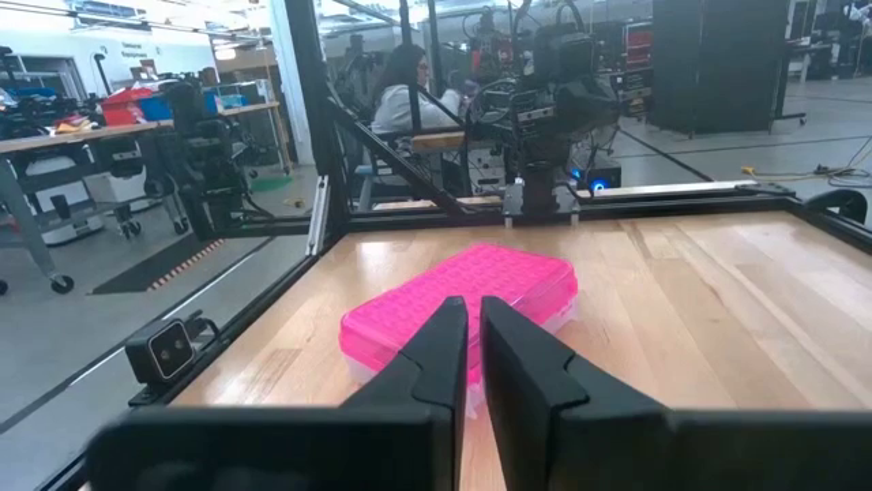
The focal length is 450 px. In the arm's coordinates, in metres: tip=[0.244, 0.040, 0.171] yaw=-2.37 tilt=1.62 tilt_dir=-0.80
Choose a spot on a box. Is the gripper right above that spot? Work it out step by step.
Box: pixel (527, 278)
Where the gripper would land: below the picture
Gap right in the picture ≈ 0.060 m
Gap up in the picture ≈ 0.280 m
Picture right, in the arm's axes = (cos(yaw), sin(yaw)) = (cos(-2.37), sin(-2.37)) = (-0.717, -0.697)
Picture up, in the arm's axes = (-sin(yaw), cos(yaw)) = (0.697, -0.717)
Move = gap right * picture right + gap up * picture up = 0.060 * (-0.717, -0.697) + 0.280 * (0.697, -0.717) = (0.152, -0.243) m
Goal = tip + move = (0.244, 0.040) + (0.152, -0.243) = (0.396, -0.203) m
Length of the move = sqrt(0.152^2 + (-0.243)^2) = 0.287 m
Lined up (within 0.02 m)? 0.287 >= 0.02, so no
